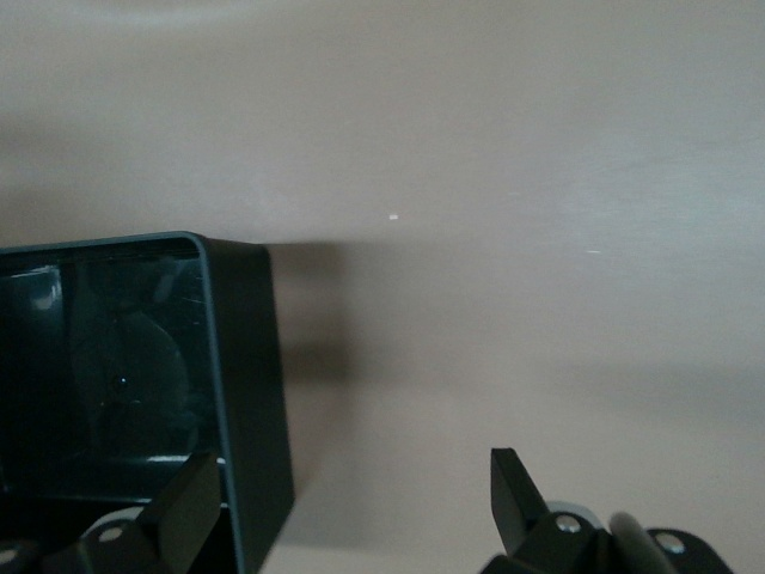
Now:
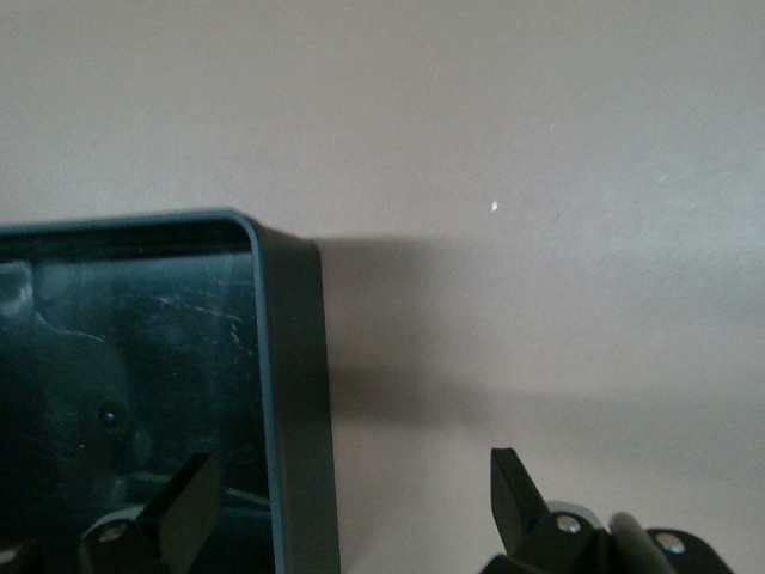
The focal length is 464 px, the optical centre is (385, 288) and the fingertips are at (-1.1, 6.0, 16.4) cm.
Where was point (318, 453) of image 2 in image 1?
[269, 415]
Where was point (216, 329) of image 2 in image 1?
[196, 314]
